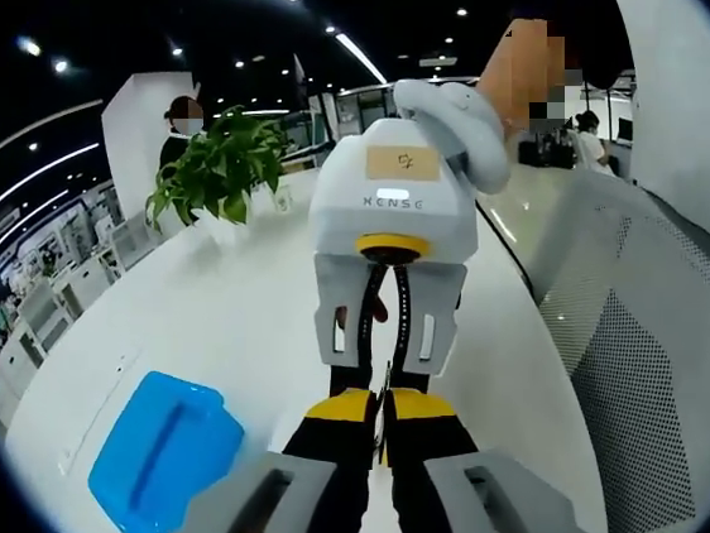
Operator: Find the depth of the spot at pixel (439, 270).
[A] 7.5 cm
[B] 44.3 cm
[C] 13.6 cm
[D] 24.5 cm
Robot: [C] 13.6 cm
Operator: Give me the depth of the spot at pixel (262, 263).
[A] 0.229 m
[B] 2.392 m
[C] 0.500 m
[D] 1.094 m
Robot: [C] 0.500 m
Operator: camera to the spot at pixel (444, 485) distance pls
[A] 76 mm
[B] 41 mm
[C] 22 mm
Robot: [B] 41 mm
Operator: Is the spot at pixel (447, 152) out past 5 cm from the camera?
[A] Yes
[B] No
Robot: [A] Yes
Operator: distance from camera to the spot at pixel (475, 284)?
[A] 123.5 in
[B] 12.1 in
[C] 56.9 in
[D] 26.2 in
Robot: [B] 12.1 in
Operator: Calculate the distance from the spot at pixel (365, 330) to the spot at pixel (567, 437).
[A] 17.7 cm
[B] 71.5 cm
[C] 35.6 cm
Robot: [A] 17.7 cm
